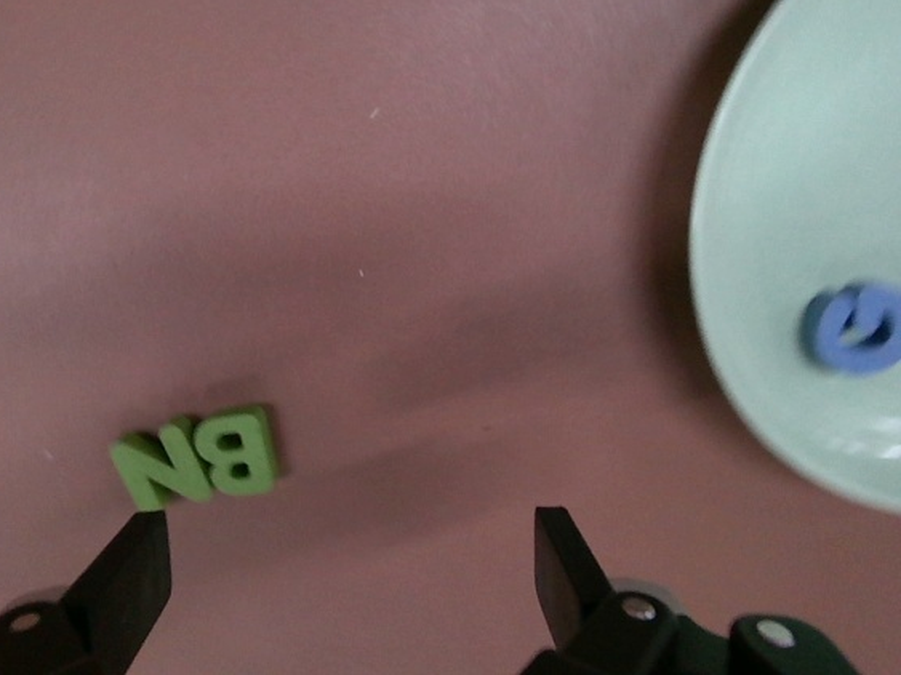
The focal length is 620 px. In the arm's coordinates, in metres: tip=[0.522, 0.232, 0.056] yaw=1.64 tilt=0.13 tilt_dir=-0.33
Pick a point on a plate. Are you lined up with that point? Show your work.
Plate: at (788, 226)
Going straight down, the gripper lands at: (369, 420)
Gap right in the picture ≈ 0.137 m
Gap up in the picture ≈ 0.070 m
Picture right, in the arm's axes = (cos(yaw), sin(yaw)) = (cos(1.64), sin(1.64)) = (-0.069, 0.998)
Picture up, in the arm's axes = (-sin(yaw), cos(yaw)) = (-0.998, -0.069)
Move = gap right × picture right + gap up × picture up = 0.137 × (-0.069, 0.998) + 0.070 × (-0.998, -0.069) = (-0.079, 0.132) m
New position = tip + move = (0.522, 0.232) + (-0.079, 0.132) = (0.443, 0.364) m
Length of the move = √((-0.079)² + 0.132²) = 0.154 m
Lined up (within 0.02 m)? 0.154 ≥ 0.02, so no
